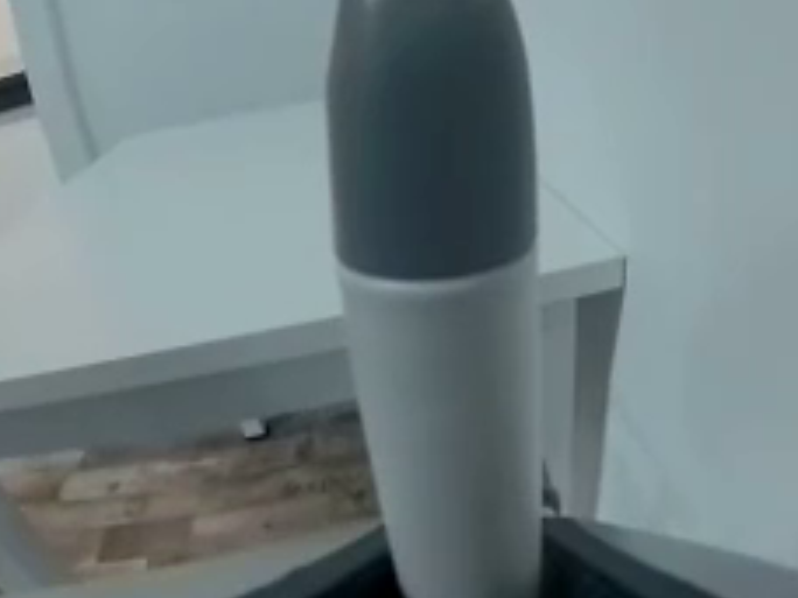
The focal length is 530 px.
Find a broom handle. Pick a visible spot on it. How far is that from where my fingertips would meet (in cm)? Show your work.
Where the fingertips would meet: pixel (443, 500), depth ≈ 10.7 cm
Broom handle: pixel (428, 292), depth ≈ 6.2 cm
Ahead = object depth - fingertip depth = 6.2 - 10.7 = -4.5 cm
Right of the fingertips ≈ 0.1 cm
Down from the fingertips ≈ -4.8 cm
Total distance = √(ahead² + right² + down²) = √((-4.5)² + 0.1² + (-4.8)²) = 6.6 cm
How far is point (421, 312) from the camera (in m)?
0.06
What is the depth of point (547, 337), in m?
0.36
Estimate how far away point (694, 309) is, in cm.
27.1
